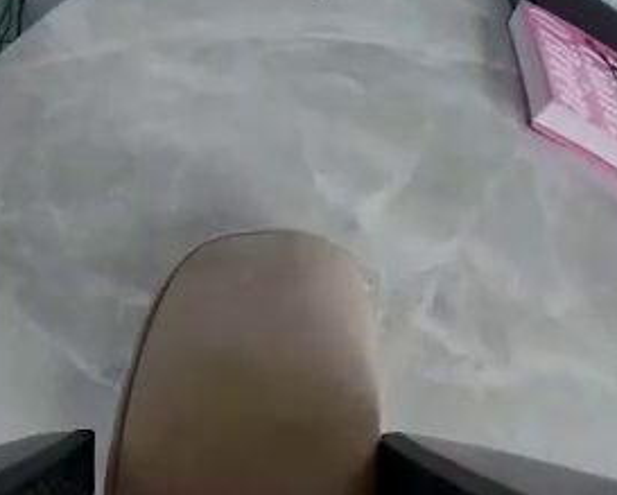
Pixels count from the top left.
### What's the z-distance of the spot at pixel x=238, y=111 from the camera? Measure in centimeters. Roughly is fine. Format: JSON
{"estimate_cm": 20}

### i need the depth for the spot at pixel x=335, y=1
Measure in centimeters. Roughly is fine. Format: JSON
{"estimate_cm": 27}

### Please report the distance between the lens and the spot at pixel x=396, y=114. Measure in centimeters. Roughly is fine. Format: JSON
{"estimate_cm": 22}

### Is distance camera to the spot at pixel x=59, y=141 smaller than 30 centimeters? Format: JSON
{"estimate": true}

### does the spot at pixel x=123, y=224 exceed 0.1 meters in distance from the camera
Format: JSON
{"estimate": true}

